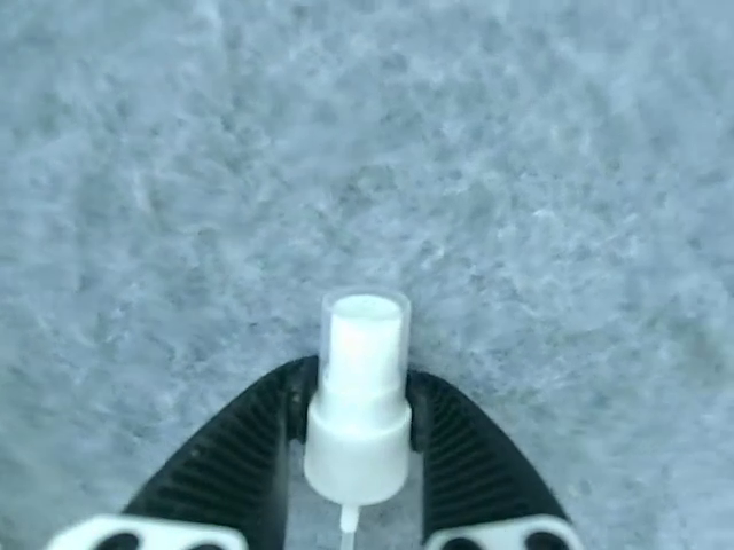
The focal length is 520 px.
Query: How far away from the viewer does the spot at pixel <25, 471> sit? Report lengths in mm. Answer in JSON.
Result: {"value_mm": 127}
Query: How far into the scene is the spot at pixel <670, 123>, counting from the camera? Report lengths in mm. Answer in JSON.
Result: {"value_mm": 93}
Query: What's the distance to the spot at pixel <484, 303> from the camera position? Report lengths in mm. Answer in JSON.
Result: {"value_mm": 108}
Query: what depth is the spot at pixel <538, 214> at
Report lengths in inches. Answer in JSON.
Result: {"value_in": 3.9}
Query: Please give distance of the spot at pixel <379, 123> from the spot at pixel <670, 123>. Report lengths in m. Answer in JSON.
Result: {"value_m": 0.052}
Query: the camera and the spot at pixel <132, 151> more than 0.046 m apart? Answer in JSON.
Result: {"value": true}
